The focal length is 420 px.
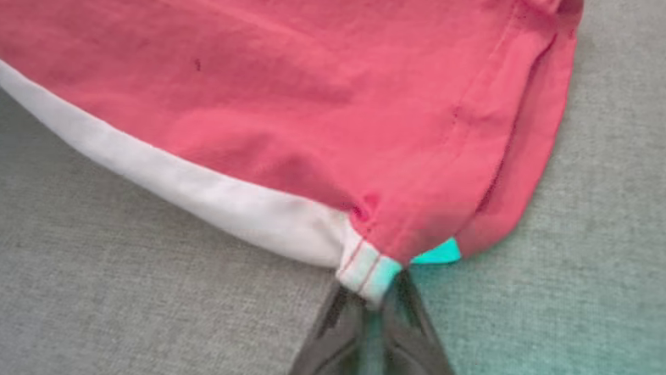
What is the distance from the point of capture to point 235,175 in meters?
0.118

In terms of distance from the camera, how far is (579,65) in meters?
0.151

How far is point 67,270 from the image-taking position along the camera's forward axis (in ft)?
0.412

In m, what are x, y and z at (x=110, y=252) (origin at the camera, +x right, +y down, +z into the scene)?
(-0.065, 0.019, 0.127)

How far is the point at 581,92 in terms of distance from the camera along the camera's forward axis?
0.459 feet

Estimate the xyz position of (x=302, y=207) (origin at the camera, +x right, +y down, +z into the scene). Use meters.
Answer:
(-0.008, 0.005, 0.111)

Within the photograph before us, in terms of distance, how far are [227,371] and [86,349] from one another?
0.133 feet

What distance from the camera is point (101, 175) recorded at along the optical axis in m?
0.150

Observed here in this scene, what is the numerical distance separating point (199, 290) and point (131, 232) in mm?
33

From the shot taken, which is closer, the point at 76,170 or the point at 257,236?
the point at 257,236

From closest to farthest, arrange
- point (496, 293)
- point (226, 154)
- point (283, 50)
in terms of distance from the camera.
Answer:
point (496, 293)
point (226, 154)
point (283, 50)

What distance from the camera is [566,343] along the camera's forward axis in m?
0.086

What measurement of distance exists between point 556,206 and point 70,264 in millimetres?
140

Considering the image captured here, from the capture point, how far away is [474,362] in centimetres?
8.7

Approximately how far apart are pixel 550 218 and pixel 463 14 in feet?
0.280

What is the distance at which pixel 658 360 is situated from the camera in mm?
80

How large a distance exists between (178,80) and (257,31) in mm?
29

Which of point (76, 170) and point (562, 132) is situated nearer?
point (562, 132)

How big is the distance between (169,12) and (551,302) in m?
0.140

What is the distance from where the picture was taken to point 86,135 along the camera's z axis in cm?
12.7

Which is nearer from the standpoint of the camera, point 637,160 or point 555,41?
point 637,160

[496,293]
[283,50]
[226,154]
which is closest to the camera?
[496,293]

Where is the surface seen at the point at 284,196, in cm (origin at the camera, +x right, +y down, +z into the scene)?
(-1.3, 0.3, 11.3)
